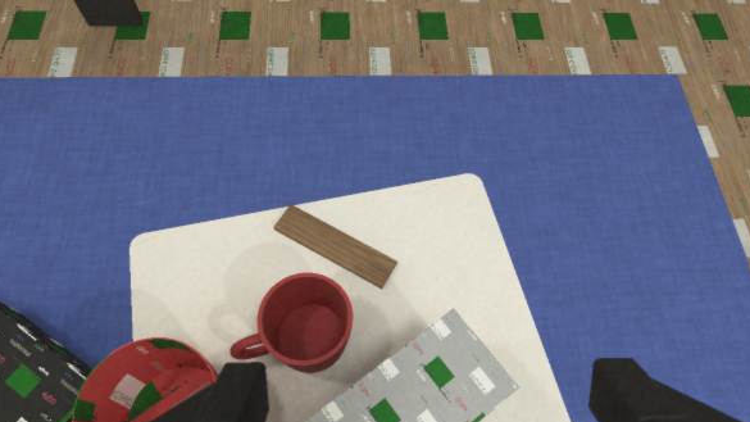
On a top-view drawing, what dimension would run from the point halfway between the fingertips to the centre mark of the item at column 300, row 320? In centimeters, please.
approximately 13cm
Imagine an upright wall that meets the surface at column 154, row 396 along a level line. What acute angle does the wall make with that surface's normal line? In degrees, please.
approximately 0 deg
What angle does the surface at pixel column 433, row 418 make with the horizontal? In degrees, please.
approximately 0 deg
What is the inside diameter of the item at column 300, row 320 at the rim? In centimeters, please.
approximately 8cm
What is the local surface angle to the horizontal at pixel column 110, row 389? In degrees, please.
approximately 85 deg
